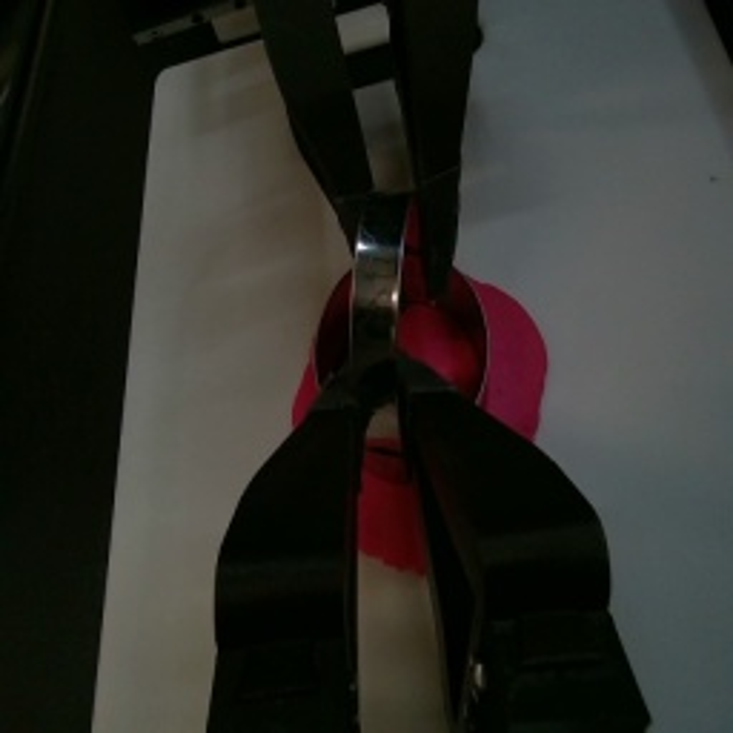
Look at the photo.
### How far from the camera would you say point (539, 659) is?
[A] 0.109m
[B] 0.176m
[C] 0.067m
C

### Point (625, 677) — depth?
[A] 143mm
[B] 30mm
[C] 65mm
C

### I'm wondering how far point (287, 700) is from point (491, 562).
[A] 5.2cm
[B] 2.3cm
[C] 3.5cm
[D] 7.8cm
C

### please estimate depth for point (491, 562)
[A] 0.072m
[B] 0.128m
A

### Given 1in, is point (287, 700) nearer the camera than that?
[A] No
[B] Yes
A

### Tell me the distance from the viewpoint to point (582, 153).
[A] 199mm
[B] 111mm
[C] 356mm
A

